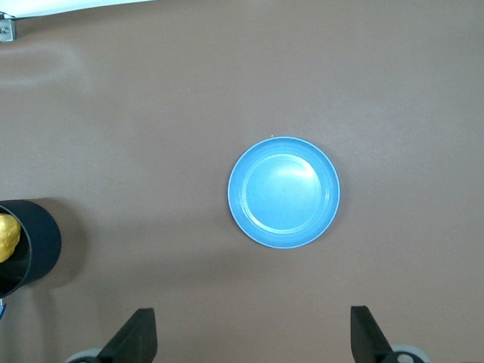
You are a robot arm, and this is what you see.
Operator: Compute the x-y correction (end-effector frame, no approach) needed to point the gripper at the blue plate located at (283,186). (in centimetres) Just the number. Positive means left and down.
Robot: [-3.0, -1.9]
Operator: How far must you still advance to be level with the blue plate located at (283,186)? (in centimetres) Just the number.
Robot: 43.2
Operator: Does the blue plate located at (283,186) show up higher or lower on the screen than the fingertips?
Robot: higher
